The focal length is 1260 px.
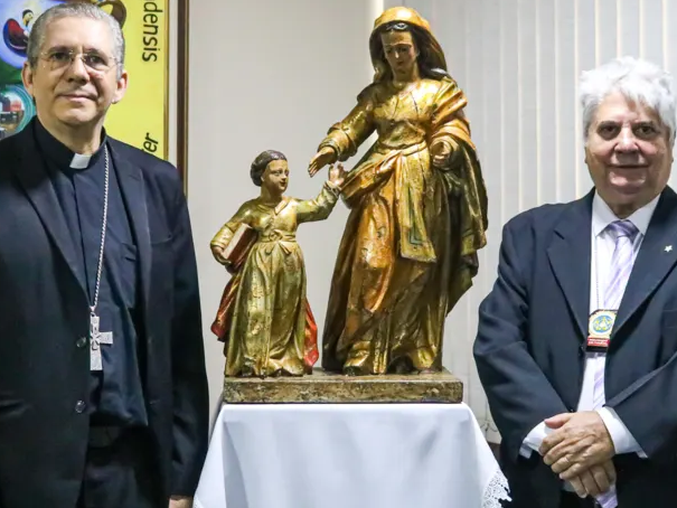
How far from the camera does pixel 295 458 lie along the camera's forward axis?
2583mm

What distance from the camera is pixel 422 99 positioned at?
2745 mm

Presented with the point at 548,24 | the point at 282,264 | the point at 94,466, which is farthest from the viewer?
the point at 548,24

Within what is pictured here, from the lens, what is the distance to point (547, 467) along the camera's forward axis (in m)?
2.31

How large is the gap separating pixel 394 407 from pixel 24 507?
800mm

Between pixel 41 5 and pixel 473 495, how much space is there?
2.08 metres

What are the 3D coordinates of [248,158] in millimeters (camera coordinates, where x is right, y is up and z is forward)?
(-296, 316, 4143)

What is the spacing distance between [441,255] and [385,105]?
35 cm

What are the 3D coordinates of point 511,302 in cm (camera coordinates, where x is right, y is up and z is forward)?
(34, -9, 244)

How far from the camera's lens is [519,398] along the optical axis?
7.59 ft

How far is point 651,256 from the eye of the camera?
233 centimetres

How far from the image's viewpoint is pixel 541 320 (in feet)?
7.83

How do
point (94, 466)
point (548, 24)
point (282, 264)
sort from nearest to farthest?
point (94, 466) < point (282, 264) < point (548, 24)

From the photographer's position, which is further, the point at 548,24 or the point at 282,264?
the point at 548,24

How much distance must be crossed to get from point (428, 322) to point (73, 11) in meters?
1.05

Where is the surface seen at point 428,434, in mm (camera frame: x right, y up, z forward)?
(183, -369, 2590)

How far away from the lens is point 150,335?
2270 millimetres

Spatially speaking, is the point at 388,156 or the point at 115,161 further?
the point at 388,156

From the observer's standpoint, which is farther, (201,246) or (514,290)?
(201,246)

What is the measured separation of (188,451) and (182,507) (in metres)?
0.11

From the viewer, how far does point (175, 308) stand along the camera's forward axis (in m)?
2.39

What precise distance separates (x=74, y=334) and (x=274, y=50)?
7.27 ft

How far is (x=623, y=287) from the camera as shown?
2.36 metres
